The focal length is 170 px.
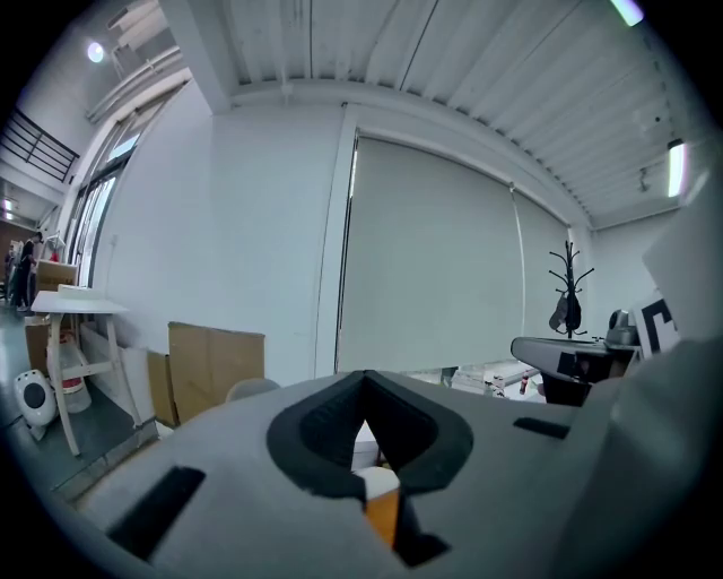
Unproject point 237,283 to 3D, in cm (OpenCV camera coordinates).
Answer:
(-63.4, -2.9, 76.4)

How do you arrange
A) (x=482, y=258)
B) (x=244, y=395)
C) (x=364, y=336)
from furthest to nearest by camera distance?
1. (x=482, y=258)
2. (x=364, y=336)
3. (x=244, y=395)

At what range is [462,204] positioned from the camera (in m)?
1.21

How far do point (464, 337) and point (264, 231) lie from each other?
4.927 ft

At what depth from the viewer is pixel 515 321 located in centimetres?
125.1

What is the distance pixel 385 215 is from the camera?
1.10 metres

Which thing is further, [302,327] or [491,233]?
[491,233]

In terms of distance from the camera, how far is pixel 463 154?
1.16m

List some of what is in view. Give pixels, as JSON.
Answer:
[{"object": "orange cushion", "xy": [382, 519]}]

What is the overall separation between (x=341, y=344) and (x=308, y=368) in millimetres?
273

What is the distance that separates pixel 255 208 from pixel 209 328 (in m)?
0.69

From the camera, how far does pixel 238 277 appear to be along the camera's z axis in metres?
0.77

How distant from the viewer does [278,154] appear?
2.718 ft

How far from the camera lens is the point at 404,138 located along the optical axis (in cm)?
111.2

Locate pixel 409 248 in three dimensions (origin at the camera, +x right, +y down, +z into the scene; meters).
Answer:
(0.330, -0.278, 1.117)

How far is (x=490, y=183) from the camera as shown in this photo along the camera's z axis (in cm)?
129.6

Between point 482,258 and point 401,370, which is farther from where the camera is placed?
point 482,258

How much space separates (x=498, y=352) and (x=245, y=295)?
192.1 cm
